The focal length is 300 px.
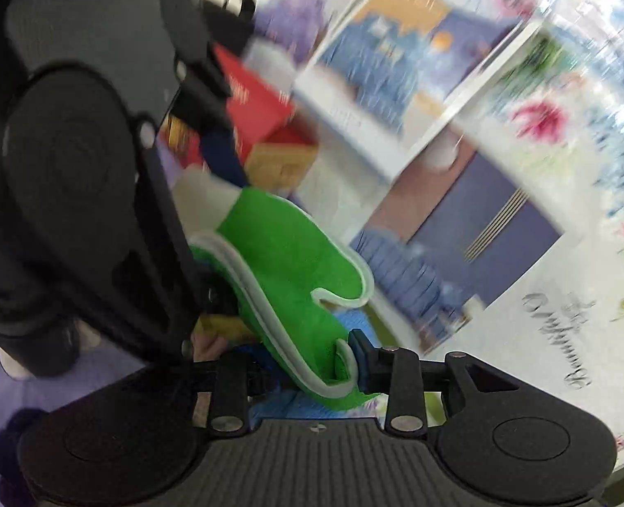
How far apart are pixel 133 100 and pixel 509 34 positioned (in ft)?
1.16

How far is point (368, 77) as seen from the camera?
12.45 inches

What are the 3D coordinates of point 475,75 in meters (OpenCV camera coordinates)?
(0.168, -0.187, 0.246)

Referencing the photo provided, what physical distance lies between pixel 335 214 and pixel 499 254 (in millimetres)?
218

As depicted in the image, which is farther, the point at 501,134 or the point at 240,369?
the point at 501,134

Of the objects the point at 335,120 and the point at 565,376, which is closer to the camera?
the point at 565,376

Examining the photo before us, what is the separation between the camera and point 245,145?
306 mm

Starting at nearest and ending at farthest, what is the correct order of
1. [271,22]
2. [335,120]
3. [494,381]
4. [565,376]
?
1. [494,381]
2. [565,376]
3. [335,120]
4. [271,22]

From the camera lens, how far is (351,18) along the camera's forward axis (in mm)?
316

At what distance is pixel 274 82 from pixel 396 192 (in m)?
0.26

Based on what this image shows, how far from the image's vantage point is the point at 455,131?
26.9cm

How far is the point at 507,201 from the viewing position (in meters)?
0.24

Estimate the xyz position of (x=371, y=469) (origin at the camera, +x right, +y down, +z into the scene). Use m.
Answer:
(0.010, 0.036, 0.041)

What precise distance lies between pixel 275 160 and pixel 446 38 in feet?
0.82

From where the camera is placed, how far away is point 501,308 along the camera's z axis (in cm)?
26.1

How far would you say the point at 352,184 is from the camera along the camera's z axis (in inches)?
15.02

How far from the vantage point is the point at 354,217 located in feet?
1.27
